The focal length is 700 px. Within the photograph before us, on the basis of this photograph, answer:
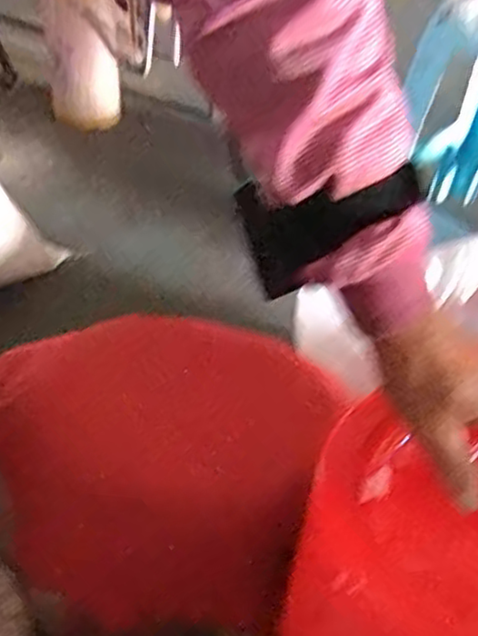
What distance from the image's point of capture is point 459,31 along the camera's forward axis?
3.310 feet

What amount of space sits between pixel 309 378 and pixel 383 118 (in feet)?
1.242

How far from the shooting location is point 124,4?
1.637 meters

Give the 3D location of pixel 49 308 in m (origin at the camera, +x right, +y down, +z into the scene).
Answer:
(-0.328, -0.014, 1.209)

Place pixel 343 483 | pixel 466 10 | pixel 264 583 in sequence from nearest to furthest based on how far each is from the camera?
pixel 343 483
pixel 264 583
pixel 466 10

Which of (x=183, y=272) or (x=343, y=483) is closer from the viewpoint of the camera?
(x=343, y=483)

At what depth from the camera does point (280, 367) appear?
723 millimetres

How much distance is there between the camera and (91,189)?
1732mm

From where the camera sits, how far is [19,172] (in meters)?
1.501

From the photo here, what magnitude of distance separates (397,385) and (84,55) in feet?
4.480

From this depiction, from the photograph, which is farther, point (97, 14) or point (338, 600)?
point (97, 14)

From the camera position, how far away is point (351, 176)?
365 millimetres

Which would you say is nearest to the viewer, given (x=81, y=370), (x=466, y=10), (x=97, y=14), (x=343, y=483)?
(x=343, y=483)

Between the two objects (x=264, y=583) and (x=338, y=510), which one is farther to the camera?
(x=264, y=583)

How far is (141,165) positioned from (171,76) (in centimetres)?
44.8

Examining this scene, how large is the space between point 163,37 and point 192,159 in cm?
45.6

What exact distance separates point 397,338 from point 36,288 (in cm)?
93.2

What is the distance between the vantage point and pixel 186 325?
75.5 cm

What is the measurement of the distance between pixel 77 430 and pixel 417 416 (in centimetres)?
44.2

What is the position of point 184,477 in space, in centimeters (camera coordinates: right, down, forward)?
(-5.8, 16.8, 71.6)

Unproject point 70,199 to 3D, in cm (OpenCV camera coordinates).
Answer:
(-40.6, -28.0, 171.6)

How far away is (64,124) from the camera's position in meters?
1.777

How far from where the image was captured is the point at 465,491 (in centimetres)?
39.2
